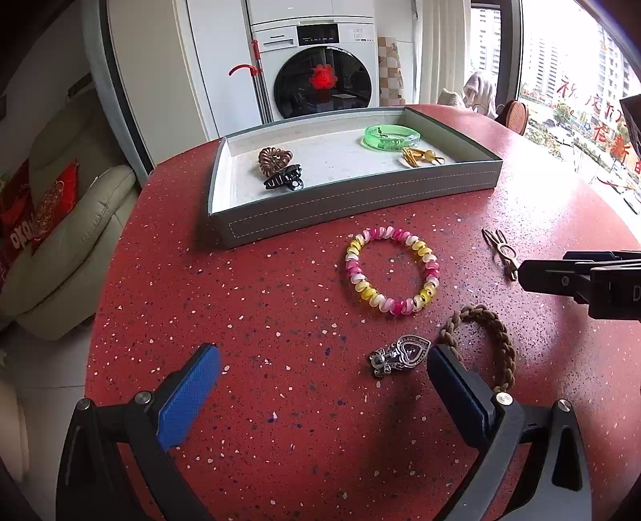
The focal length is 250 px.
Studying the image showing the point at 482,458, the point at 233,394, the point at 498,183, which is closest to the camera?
the point at 482,458

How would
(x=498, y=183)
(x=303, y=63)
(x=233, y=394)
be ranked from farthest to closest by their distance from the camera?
(x=303, y=63), (x=498, y=183), (x=233, y=394)

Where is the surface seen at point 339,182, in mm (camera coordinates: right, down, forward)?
(12, -67, 171)

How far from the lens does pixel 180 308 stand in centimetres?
16.2

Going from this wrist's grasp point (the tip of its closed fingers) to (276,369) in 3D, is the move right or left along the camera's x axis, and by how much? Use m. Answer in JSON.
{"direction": "left", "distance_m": 0.026}

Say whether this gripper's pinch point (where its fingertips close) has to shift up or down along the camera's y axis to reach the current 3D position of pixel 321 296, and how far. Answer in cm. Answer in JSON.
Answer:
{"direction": "up", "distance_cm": 2.1}

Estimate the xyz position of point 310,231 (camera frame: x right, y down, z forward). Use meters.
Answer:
(-0.010, -0.034, 0.195)

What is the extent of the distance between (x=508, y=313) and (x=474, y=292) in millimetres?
30

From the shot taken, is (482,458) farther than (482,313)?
No

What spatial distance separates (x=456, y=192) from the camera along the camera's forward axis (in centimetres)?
21.0

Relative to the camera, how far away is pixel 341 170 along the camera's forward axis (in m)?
0.246

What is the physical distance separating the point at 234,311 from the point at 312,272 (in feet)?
0.193

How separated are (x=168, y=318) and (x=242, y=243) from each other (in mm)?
84

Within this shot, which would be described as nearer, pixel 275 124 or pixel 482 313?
pixel 482 313

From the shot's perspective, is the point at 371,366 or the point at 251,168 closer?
the point at 371,366

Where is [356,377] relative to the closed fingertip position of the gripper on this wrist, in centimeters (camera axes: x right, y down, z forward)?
(1.8, 1.9, -0.9)

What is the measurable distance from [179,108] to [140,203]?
0.662 meters

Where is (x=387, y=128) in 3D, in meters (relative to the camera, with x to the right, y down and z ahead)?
(0.093, -0.211, 0.305)

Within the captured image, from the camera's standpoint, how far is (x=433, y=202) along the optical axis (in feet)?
0.678

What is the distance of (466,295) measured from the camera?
0.144 meters

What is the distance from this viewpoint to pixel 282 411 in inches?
4.46

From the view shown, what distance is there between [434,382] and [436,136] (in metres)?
0.327

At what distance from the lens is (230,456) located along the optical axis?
9.8 centimetres

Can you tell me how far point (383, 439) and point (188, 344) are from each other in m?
0.131

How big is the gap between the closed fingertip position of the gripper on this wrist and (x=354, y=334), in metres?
0.019

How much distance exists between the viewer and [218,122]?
98.5 centimetres

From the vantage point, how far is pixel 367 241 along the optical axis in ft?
0.579
